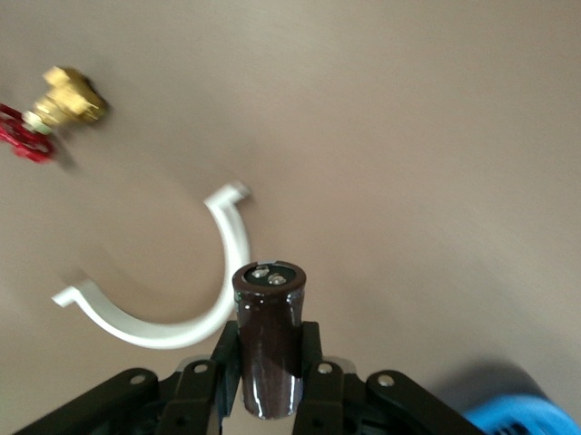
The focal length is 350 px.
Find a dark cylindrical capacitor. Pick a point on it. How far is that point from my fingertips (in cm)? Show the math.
Where the fingertips would meet: at (271, 354), depth ~ 16.4 cm
Dark cylindrical capacitor: at (269, 349), depth ~ 13.5 cm
Forward = object depth - fingertip depth = 13.5 - 16.4 = -2.9 cm
Right of the fingertips ~ 0.1 cm
Down from the fingertips ~ -1.3 cm
Distance = sqrt(forward**2 + right**2 + down**2) = sqrt((-2.9)**2 + 0.1**2 + (-1.3)**2) = 3.2 cm
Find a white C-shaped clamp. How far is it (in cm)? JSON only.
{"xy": [182, 336], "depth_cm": 29.7}
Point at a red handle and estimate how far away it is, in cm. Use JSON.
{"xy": [27, 139], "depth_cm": 26.9}
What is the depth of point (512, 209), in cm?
25.5
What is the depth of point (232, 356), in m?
0.14
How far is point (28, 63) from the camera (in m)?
0.29
